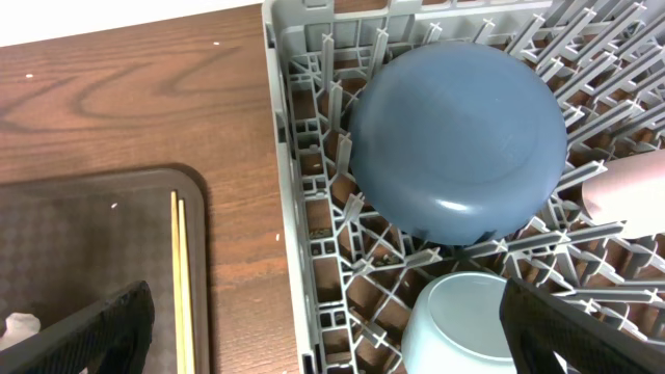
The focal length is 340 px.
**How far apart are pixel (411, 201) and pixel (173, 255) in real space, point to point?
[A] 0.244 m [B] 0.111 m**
A

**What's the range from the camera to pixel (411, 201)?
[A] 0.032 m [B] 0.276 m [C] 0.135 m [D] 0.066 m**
B

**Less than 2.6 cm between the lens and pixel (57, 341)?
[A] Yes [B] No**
B

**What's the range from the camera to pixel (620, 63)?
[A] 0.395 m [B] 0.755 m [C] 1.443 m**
A

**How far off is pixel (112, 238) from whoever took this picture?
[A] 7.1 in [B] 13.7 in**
B

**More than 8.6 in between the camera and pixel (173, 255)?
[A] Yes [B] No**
A

